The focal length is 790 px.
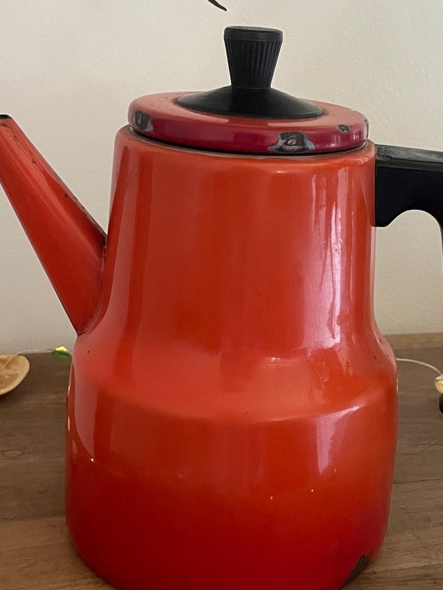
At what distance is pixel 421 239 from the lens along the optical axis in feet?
2.32

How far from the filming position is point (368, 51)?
2.08 feet

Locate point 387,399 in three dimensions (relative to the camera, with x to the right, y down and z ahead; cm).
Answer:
(8, 5, 40)

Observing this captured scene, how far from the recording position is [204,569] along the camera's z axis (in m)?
0.37

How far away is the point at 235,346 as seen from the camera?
36 cm

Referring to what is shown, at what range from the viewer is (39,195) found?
409 millimetres

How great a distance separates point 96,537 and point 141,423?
7 centimetres

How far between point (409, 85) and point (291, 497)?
414mm

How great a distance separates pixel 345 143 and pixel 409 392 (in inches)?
11.5

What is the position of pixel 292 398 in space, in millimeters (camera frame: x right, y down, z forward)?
(33, 47, 361)

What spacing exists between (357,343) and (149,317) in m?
0.10

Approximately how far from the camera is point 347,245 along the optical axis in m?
0.38

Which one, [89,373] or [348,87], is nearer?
[89,373]

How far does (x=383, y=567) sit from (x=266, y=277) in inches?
6.9

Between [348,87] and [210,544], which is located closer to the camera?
[210,544]

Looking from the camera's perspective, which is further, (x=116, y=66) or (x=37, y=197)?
(x=116, y=66)

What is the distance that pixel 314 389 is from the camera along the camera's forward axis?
0.37 meters

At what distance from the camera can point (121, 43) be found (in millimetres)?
598

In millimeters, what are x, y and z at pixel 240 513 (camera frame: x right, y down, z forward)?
(9, 99, 362)

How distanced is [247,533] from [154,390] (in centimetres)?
8

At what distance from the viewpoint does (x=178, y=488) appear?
363mm
